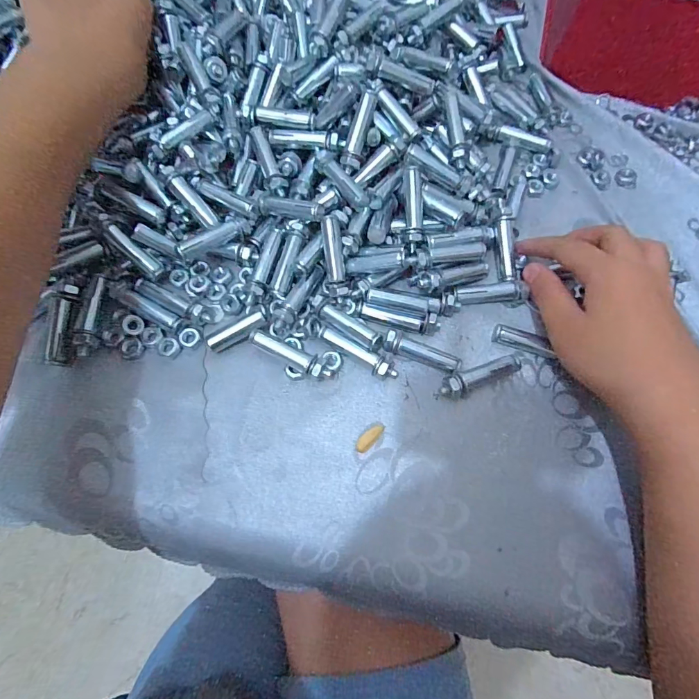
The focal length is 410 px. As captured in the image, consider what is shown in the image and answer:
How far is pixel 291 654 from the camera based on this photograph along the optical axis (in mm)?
335

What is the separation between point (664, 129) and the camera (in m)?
0.344

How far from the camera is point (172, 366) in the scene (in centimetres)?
26.0

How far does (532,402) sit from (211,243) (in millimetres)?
233

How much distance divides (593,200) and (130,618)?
110.2 cm

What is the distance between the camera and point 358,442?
0.246 meters

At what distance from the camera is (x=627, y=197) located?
0.323 metres

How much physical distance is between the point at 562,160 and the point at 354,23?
191 millimetres

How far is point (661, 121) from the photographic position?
1.130ft

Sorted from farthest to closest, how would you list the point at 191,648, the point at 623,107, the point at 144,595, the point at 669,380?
the point at 144,595 → the point at 191,648 → the point at 623,107 → the point at 669,380

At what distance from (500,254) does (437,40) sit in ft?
0.622

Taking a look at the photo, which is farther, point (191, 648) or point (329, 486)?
point (191, 648)

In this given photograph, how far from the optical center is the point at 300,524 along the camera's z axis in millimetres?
232

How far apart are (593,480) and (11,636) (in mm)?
1128

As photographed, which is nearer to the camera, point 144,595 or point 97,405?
point 97,405

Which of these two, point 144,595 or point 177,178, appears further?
point 144,595

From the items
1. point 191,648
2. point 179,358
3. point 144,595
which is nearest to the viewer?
point 179,358

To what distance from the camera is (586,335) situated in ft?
0.739

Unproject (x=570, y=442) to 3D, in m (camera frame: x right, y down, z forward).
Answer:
(0.137, 0.057, 0.253)

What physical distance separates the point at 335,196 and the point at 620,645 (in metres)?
0.312

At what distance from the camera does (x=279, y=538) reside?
0.753ft

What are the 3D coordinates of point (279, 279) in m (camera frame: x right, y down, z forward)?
(-0.045, -0.046, 0.265)

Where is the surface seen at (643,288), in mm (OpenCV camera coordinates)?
(157, -33, 219)
